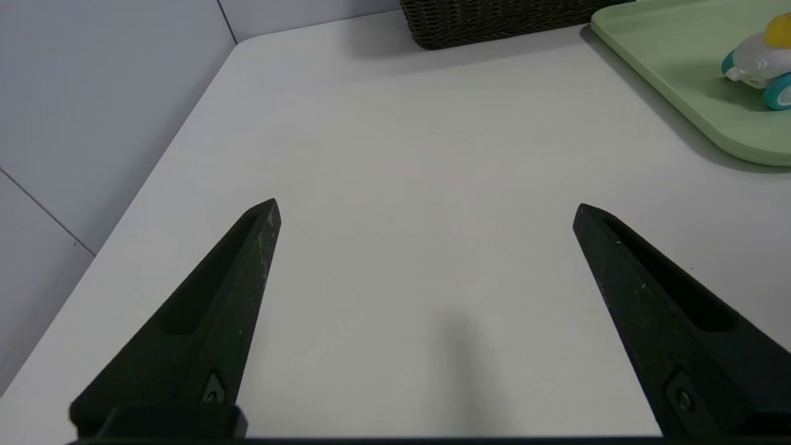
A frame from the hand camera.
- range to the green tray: 35.5 cm
